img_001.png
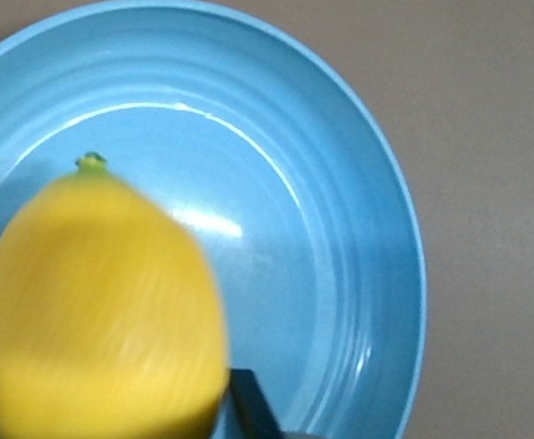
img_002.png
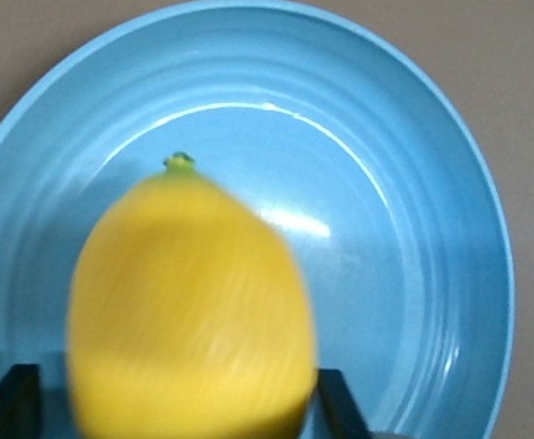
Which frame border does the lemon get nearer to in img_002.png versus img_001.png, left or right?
Right.
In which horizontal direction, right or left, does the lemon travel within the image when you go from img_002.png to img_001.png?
Left.
